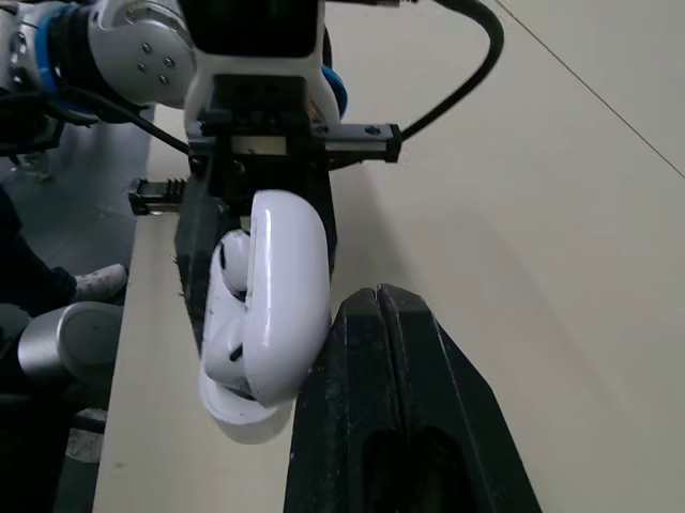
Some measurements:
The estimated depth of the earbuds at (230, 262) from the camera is 9 centimetres.
